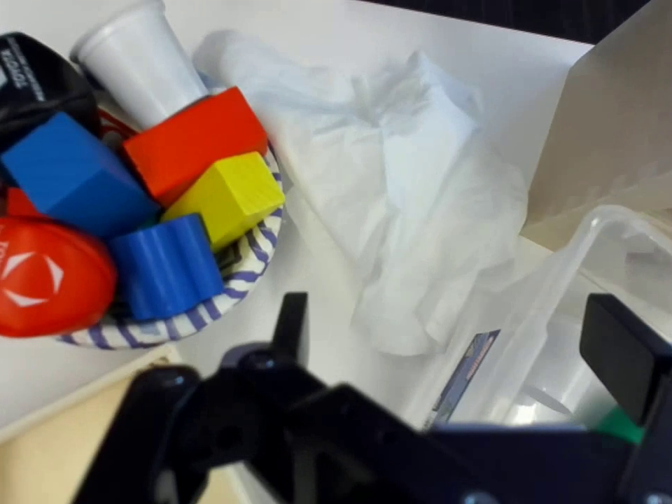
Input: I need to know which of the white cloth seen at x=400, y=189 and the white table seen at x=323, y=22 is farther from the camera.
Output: The white table.
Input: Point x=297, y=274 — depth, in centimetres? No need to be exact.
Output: 30cm.
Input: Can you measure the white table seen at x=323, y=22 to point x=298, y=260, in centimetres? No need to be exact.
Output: 16cm.
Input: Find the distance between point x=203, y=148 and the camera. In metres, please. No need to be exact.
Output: 0.24m.
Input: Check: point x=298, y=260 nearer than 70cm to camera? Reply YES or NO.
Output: YES.
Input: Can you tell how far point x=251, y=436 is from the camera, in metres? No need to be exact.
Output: 0.12m.
